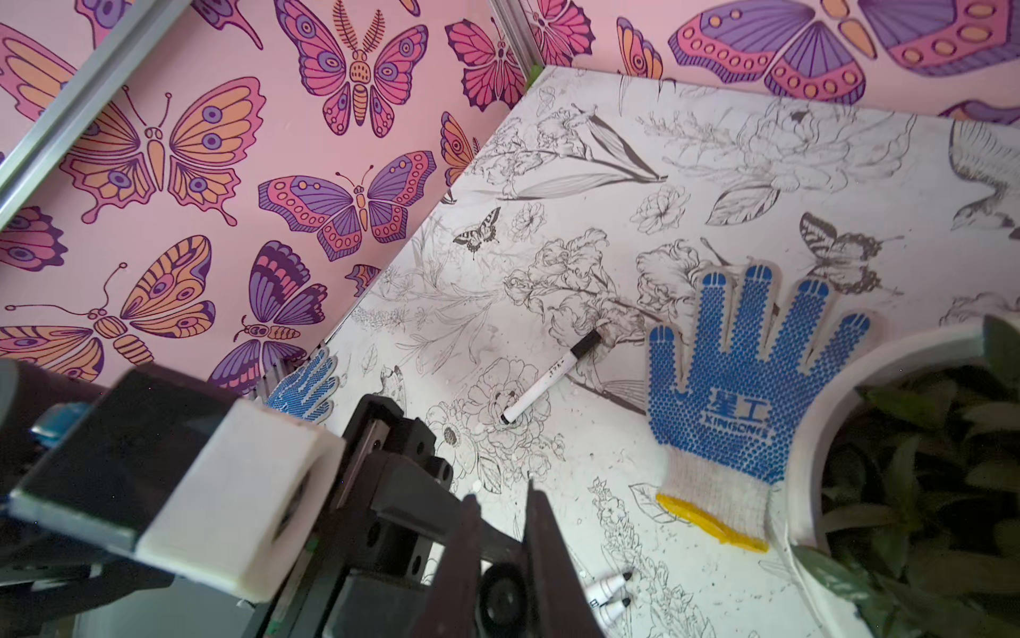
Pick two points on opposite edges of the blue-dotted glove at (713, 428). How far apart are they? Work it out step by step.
Physical span ≈ 18.7 cm
Edge pixels: (674, 513), (773, 303)
Span in pixels = √((773 − 674)² + (513 − 303)²) = 232 px
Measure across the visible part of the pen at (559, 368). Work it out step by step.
Physical span ≈ 13.5 cm
Edge pixels: (502, 421), (598, 333)
Span in pixels = √((598 − 502)² + (421 − 333)²) = 130 px
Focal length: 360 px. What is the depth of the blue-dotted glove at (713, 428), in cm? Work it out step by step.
Distance = focal length × physical span ÷ span in pixels = 360 × 18.7 ÷ 232 = 29.0 cm
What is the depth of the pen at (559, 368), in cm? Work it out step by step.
Distance = focal length × physical span ÷ span in pixels = 360 × 13.5 ÷ 130 = 37.4 cm
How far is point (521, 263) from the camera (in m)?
0.486
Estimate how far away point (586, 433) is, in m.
0.353
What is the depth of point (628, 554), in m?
0.298
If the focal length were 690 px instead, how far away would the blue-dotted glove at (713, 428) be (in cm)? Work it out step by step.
Distance = focal length × physical span ÷ span in pixels = 690 × 18.7 ÷ 232 = 55.6 cm
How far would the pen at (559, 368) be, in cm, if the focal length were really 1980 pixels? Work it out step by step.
Distance = focal length × physical span ÷ span in pixels = 1980 × 13.5 ÷ 130 = 205.6 cm
